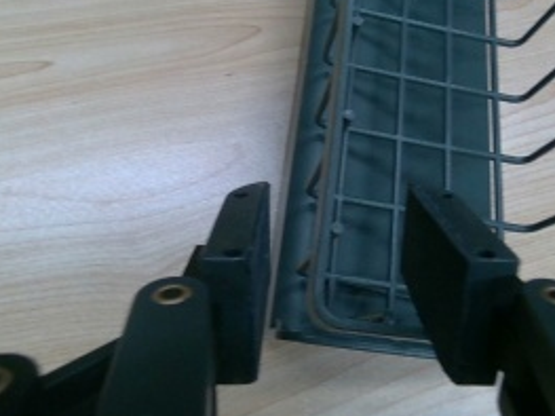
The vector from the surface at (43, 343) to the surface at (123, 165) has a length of 7.6 cm.
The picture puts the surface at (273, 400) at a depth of 18.1 cm.
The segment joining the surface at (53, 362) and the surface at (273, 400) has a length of 8.4 cm.
